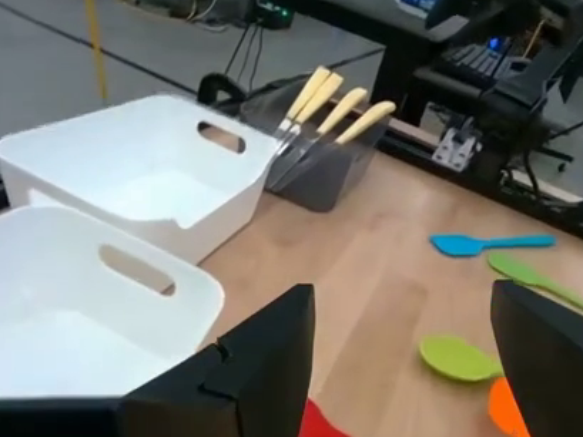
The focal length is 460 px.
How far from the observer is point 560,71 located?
62.3 centimetres

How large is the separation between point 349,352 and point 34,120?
2363 millimetres

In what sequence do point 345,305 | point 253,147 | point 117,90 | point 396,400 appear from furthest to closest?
point 117,90, point 253,147, point 345,305, point 396,400

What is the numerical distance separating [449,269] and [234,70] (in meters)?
3.244

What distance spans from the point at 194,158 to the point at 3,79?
8.408ft

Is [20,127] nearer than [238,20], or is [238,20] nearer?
[20,127]

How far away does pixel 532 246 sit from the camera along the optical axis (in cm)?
56.9

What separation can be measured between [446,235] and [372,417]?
11.28 inches

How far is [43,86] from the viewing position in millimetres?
2616

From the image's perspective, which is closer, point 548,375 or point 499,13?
point 548,375

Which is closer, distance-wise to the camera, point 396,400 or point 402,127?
point 396,400

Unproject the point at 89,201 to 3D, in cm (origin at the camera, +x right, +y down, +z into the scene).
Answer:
(-12.8, -1.1, 31.7)

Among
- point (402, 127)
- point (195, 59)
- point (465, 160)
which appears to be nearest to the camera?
point (465, 160)

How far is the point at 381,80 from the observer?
105.5 centimetres

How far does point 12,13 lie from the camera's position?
3402 mm

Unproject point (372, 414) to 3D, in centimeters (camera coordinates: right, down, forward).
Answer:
(5.7, 13.6, 31.5)

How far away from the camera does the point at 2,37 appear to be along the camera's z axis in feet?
9.871

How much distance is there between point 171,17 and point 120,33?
79.3cm

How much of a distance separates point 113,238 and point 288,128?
1.093 ft

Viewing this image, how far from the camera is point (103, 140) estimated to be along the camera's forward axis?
0.436 m

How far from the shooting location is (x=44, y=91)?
8.446 feet

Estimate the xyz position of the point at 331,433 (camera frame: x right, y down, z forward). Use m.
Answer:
(0.026, 0.138, 0.294)

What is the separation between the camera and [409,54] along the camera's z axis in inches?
39.06
